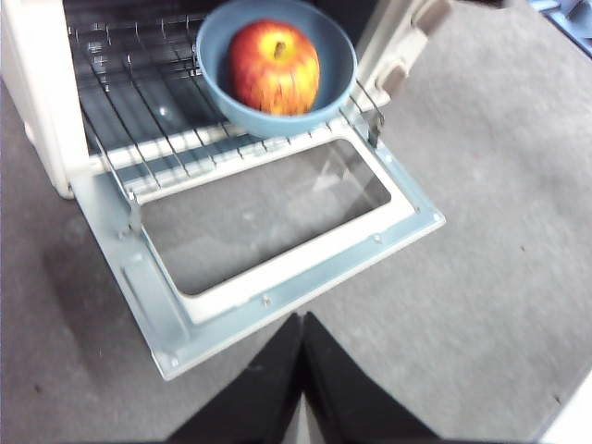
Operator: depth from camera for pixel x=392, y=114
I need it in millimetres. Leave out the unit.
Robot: 548
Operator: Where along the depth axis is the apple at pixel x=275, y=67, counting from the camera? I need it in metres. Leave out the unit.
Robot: 0.328
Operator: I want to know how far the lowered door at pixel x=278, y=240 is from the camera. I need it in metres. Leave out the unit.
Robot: 0.398
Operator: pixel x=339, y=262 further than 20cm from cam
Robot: yes
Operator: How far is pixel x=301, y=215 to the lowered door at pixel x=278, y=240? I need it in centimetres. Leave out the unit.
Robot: 4.0
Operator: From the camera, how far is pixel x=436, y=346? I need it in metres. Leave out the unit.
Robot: 0.392
